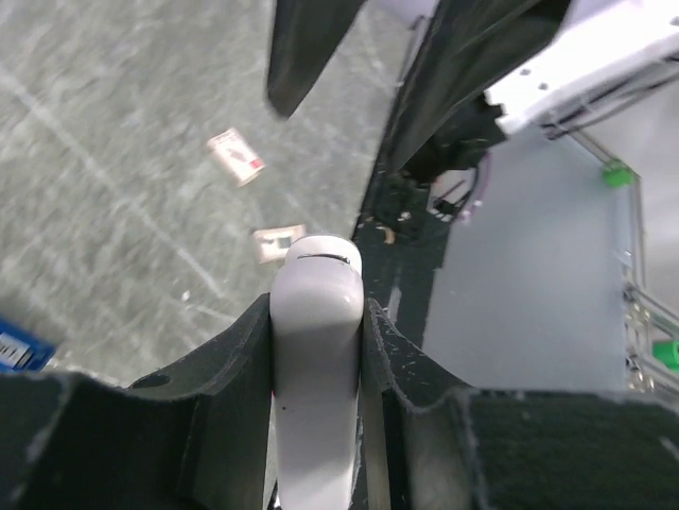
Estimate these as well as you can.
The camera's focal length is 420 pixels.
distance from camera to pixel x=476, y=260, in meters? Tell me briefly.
Seen from the camera, pixel x=476, y=260 lies at a depth of 0.551 m.
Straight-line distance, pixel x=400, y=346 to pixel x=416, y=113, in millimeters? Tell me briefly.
A string stretched from pixel x=400, y=346 to pixel x=416, y=113 would measure 64 mm.
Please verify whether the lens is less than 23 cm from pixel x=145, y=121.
No
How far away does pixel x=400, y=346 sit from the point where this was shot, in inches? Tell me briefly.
The distance between the lens and pixel x=400, y=346 is 3.8 in.
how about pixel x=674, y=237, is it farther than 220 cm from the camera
No
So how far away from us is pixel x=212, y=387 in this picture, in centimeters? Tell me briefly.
From where the picture was taken, pixel x=212, y=387 is about 7.2 cm away.
